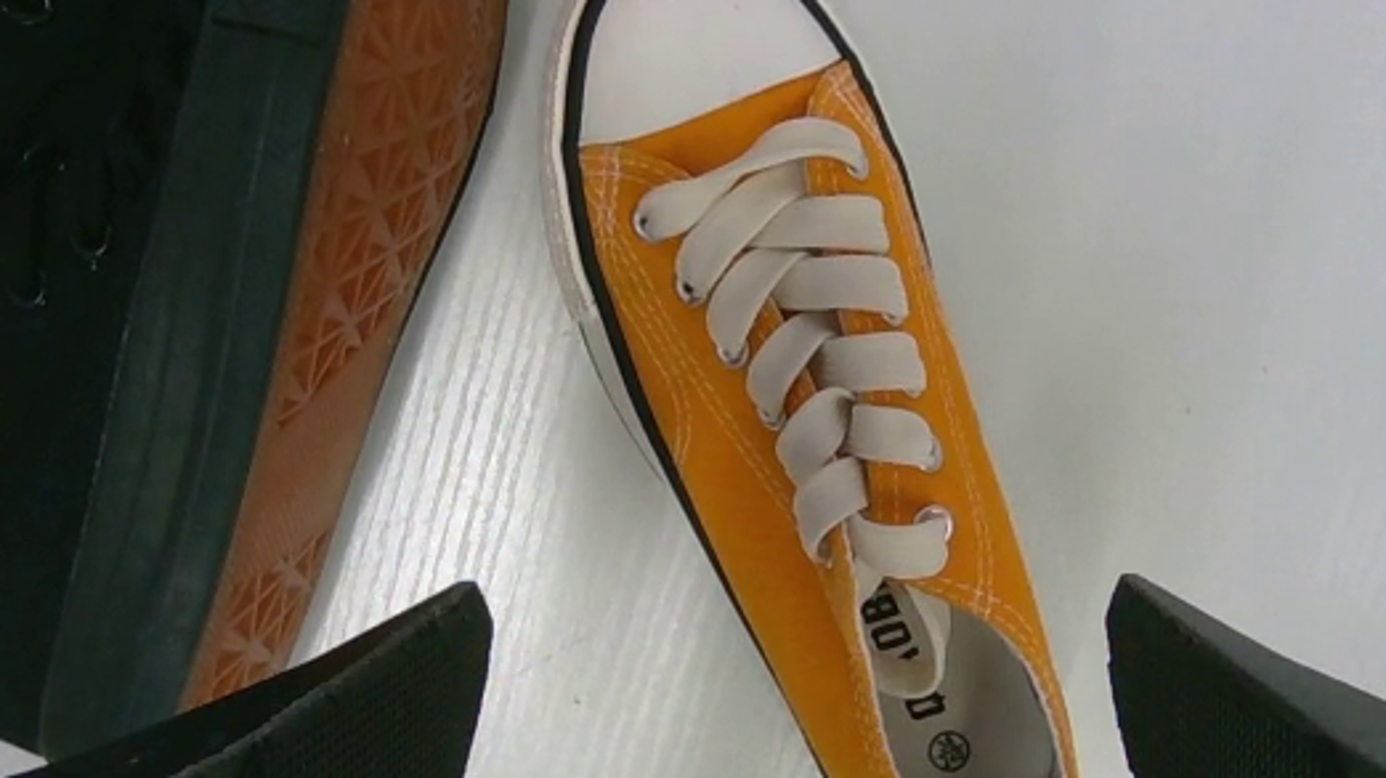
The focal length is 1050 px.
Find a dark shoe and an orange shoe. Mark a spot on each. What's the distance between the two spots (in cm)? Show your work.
Dark shoe: at (205, 163), depth ≈ 17.7 cm
Orange shoe: at (736, 229), depth ≈ 22.7 cm
Gap in the image plane ≈ 8.8 cm
Depth gap = 22.7 − 17.7 = 5.0 cm
Straight-line distance = √(gap in the image plane² + depth gap²) = √(8.8² + 5.0²) = 10.1 cm
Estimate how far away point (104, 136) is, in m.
0.21
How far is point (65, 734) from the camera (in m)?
0.21
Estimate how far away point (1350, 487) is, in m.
0.31
